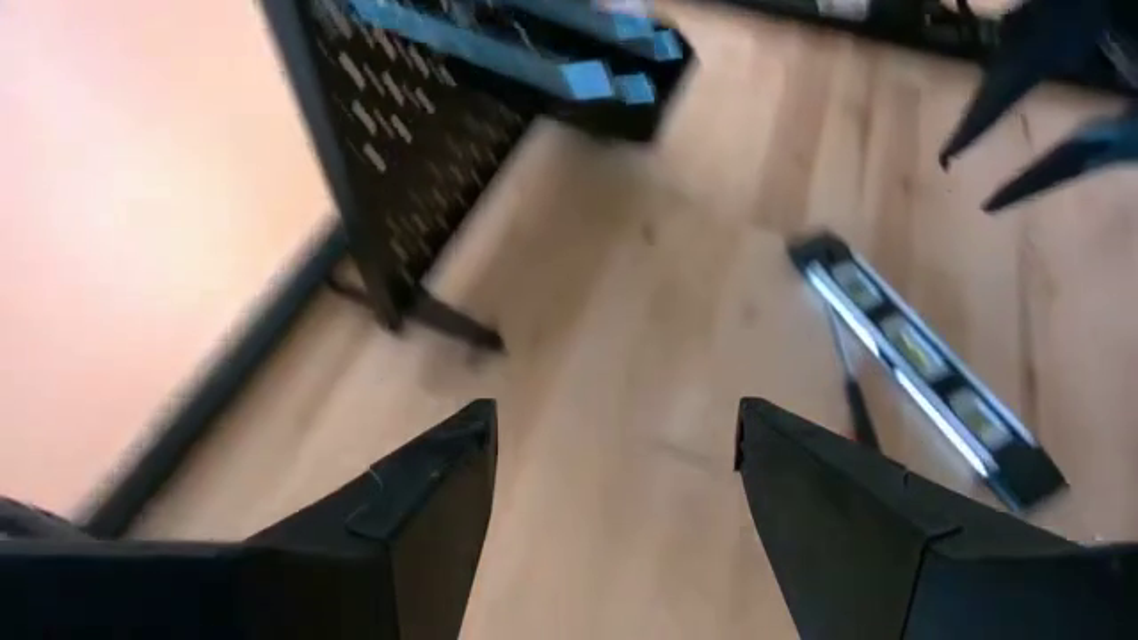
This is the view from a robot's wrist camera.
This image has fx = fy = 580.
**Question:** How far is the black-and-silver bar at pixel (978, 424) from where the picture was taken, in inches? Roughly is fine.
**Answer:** 14 in

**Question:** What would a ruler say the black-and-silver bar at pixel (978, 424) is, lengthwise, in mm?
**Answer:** 225 mm

